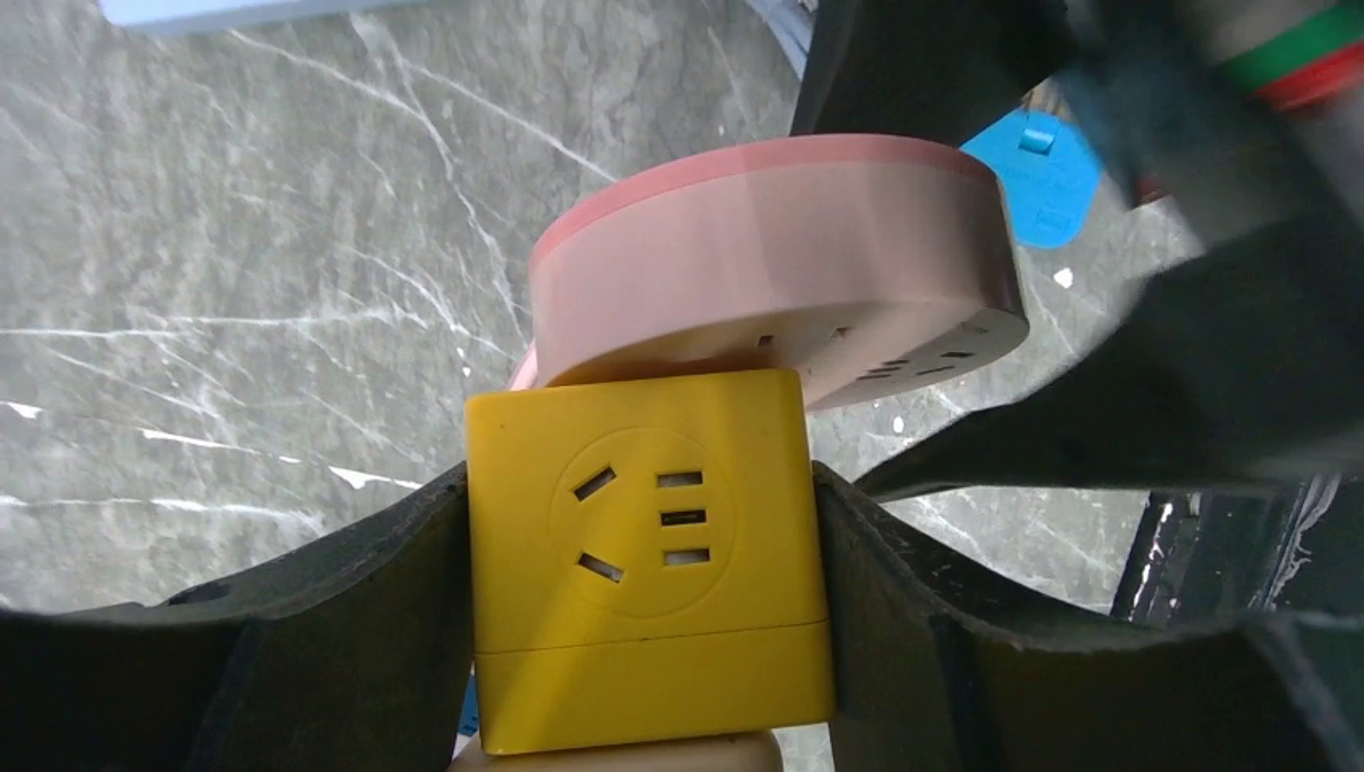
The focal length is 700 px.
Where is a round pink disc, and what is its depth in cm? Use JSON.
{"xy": [772, 242], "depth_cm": 10.4}
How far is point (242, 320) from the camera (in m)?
0.373
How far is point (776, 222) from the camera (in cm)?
10.4
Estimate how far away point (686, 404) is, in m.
0.119
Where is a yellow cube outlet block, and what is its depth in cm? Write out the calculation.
Pixel: (644, 531)
Opposite edges: (474, 576), (818, 544)
Span in pixels = √((818 - 474)² + (576 - 544)²) = 345 px
Physical span ≈ 5.7 cm
Distance = focal length × physical span / span in pixels = 700 × 5.7 / 345 = 11.6 cm
